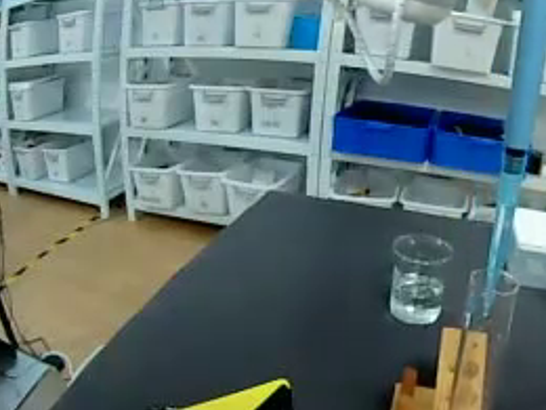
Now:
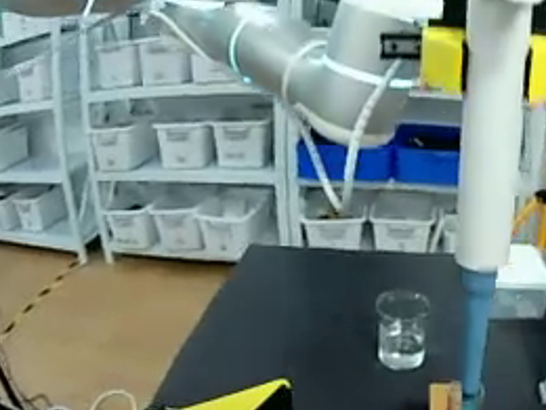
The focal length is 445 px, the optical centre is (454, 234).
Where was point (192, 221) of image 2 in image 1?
[219, 185]
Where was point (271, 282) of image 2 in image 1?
[284, 230]
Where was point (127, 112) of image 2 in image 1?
[165, 71]
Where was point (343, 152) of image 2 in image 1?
[379, 128]
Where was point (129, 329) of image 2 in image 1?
[141, 285]
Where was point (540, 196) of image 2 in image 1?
out of view
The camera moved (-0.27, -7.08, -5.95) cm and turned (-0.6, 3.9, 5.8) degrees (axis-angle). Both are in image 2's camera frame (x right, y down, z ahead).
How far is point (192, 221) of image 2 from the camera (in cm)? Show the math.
Same point in image 1: (219, 185)
Lens distortion: too large to triangulate
Depth by eye: about 189.4 cm
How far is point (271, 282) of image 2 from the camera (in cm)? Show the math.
Same point in image 1: (284, 230)
Lens distortion: too large to triangulate
Depth by eye: about 69.1 cm
